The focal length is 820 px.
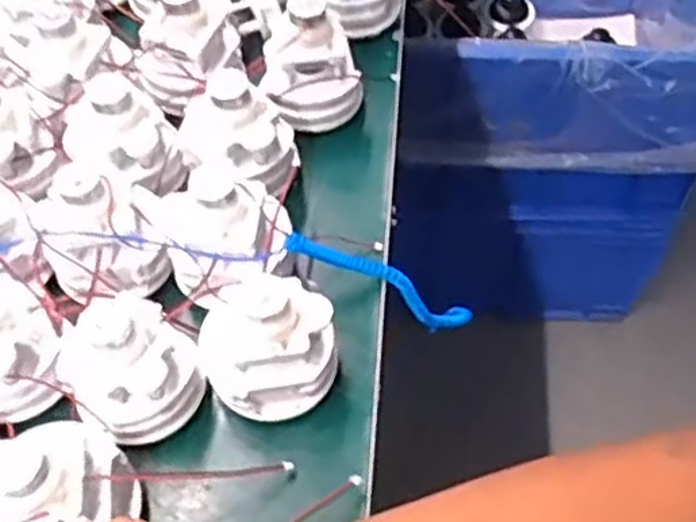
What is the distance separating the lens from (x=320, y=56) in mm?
530

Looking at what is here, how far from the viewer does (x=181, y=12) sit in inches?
20.84

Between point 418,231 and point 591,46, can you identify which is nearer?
point 591,46

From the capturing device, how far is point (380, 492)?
1.430 meters

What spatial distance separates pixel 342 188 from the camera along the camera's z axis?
549 millimetres

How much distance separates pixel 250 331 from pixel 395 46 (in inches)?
11.19

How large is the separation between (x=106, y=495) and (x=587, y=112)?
27.68 inches

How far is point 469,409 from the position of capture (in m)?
1.453

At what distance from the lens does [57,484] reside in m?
0.371

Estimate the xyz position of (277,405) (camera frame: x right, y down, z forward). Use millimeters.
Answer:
(-38, 78, 446)

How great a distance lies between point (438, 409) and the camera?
56.54 inches

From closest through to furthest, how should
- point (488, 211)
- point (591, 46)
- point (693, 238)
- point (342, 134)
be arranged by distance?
point (342, 134) < point (591, 46) < point (488, 211) < point (693, 238)

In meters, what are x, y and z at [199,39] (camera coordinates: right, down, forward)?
(-0.096, -0.142, 0.538)

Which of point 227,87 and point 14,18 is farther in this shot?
point 14,18

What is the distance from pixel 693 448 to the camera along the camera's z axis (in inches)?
13.35

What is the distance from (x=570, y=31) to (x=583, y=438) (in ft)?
2.444

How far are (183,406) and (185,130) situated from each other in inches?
6.80

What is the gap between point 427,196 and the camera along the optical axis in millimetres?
1047

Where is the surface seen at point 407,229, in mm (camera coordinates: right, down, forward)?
(81, -43, 1115)

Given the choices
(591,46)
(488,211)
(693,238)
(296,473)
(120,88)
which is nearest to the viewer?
(296,473)

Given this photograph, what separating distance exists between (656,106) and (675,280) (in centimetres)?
57.1

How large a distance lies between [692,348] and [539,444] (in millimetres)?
331
